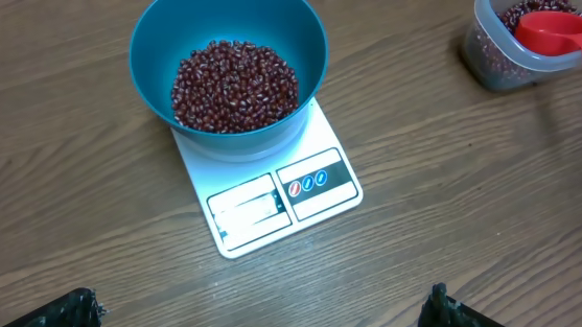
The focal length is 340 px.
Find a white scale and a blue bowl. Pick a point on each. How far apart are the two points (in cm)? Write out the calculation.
White scale: pixel (274, 188), depth: about 33.1 cm
Blue bowl: pixel (181, 24), depth: about 32.5 cm
Difference across the image: about 18.2 cm
Depth difference = 33.1 - 32.5 = 0.6 cm
Total distance = sqrt(difference across the image^2 + depth difference^2) = sqrt(18.2^2 + 0.6^2) = 18.2 cm
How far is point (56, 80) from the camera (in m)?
0.390
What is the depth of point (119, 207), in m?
0.342
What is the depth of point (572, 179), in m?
0.361
